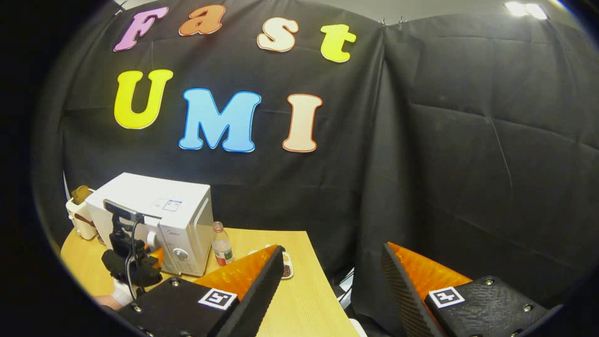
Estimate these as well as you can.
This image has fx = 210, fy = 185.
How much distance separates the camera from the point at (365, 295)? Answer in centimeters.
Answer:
Maybe 76.7cm.
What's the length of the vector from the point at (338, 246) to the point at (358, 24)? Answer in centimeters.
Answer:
151.4cm or so.
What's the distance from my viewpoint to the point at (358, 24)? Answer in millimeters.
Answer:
Roughly 851mm from the viewpoint.
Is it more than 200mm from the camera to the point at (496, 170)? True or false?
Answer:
true
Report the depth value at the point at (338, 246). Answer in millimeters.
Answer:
Roughly 1110mm.
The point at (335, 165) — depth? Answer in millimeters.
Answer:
The depth is 1002mm.
